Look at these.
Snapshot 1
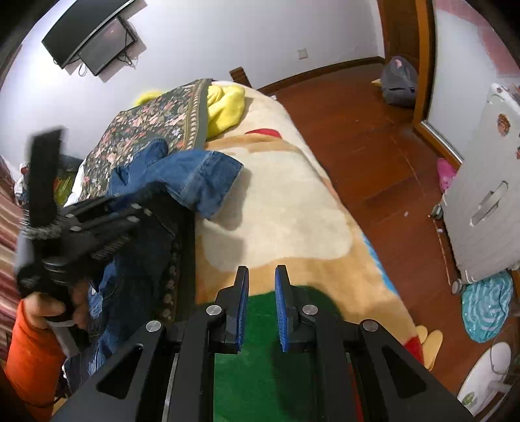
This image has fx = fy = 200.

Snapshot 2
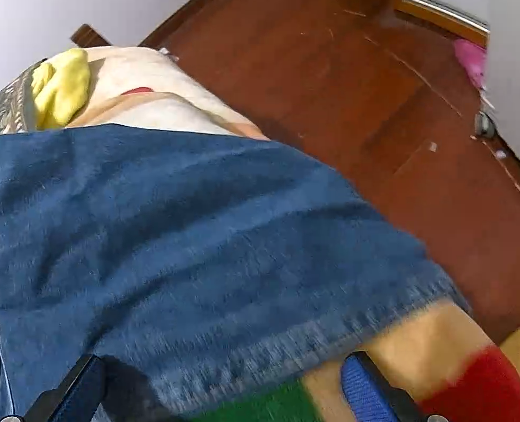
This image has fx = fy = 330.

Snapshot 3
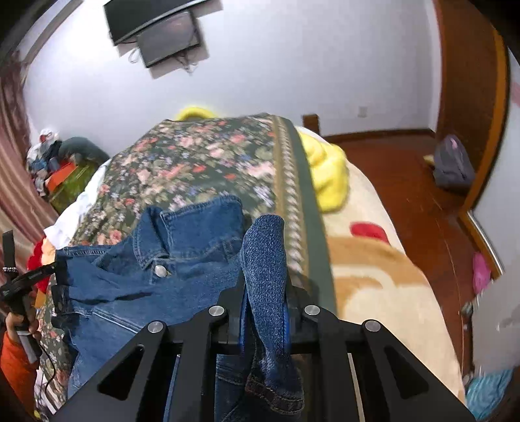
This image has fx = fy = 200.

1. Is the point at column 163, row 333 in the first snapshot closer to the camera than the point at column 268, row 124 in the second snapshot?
yes
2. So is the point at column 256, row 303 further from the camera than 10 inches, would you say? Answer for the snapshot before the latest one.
no
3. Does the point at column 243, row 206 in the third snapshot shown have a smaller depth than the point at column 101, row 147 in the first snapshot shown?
yes
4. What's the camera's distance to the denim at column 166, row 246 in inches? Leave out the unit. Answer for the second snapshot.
5.2
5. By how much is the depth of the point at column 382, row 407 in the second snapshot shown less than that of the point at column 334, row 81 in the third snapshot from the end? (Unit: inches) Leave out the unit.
47.3
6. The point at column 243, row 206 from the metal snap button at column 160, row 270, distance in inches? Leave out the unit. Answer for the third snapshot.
6.4
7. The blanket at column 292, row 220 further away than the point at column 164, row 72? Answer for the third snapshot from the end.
no
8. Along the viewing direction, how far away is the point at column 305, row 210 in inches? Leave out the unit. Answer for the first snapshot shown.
9.0
